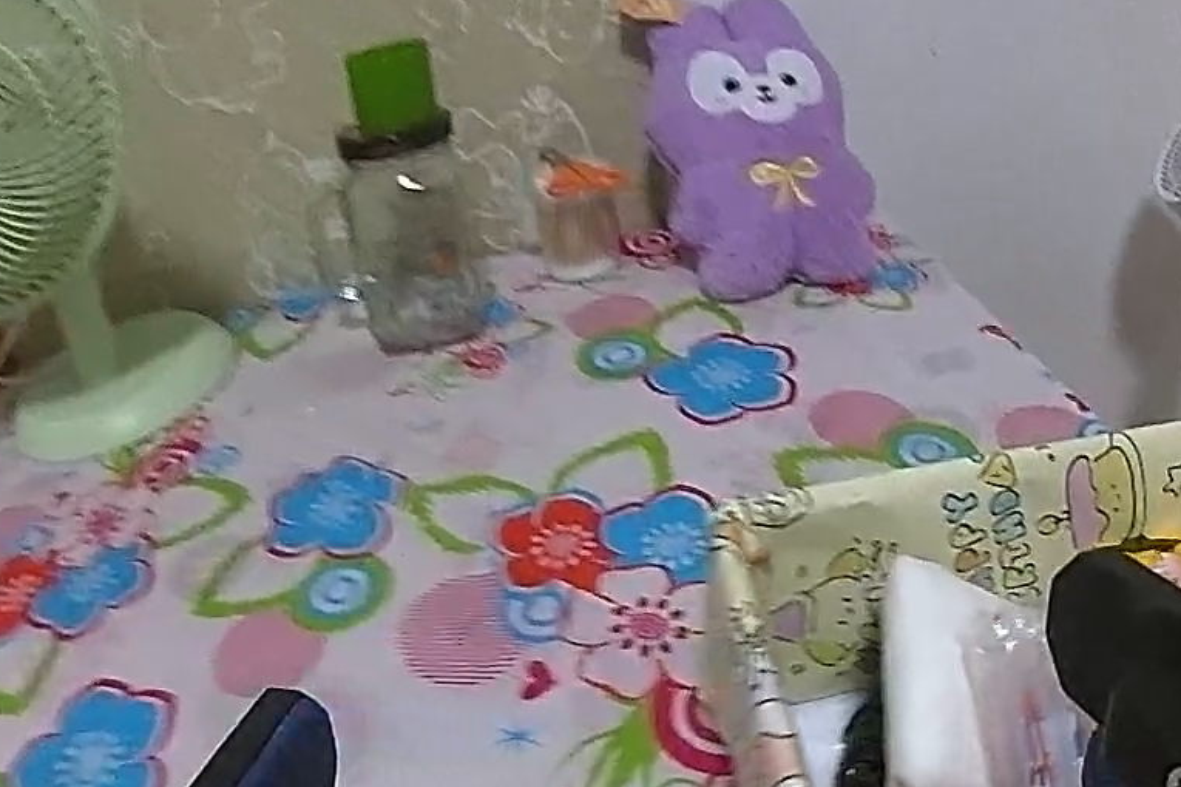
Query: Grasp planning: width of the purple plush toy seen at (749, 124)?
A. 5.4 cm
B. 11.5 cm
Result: B
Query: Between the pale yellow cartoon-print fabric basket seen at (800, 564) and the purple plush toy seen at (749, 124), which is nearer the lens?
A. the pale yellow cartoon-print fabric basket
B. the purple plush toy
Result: A
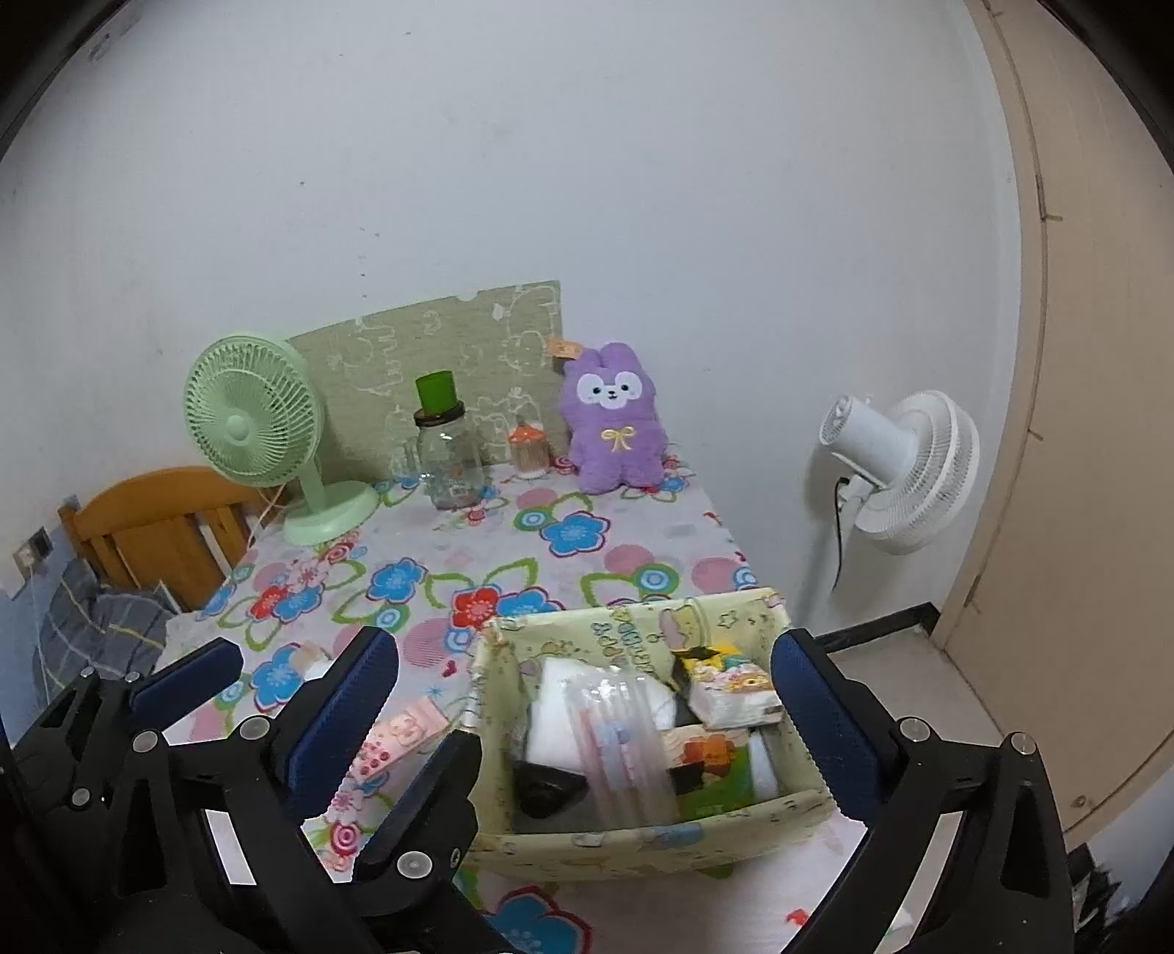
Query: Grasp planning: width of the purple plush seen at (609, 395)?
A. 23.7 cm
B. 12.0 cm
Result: B
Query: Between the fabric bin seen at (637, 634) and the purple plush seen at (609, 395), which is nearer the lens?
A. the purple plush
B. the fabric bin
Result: B
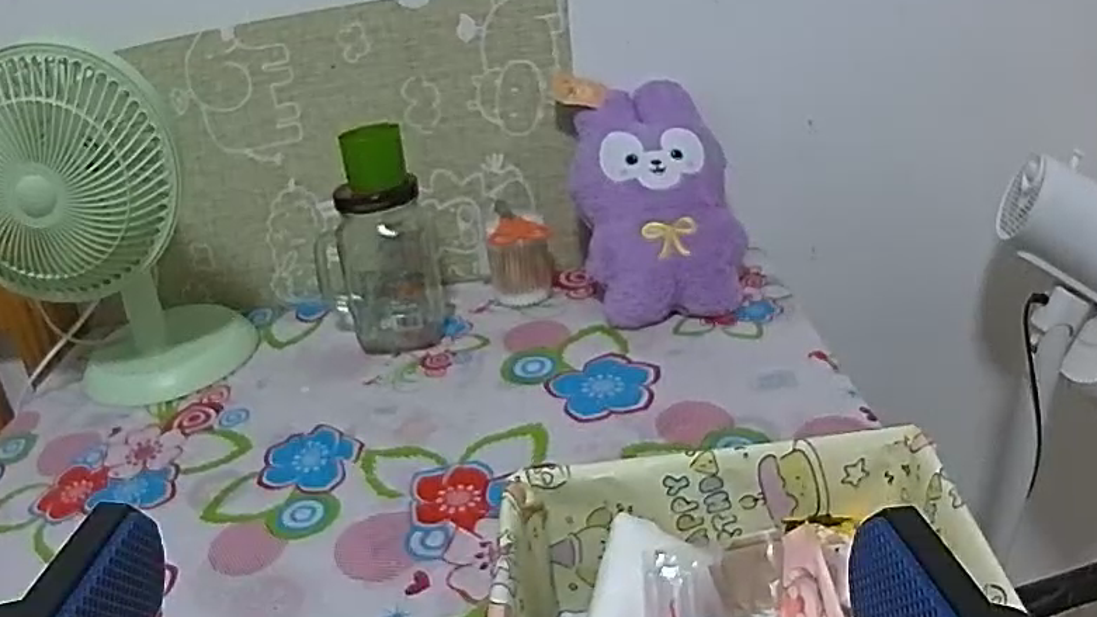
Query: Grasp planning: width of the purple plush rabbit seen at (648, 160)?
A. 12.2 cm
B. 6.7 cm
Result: A
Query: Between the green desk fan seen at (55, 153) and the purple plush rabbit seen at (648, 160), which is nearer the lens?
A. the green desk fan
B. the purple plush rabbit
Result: A
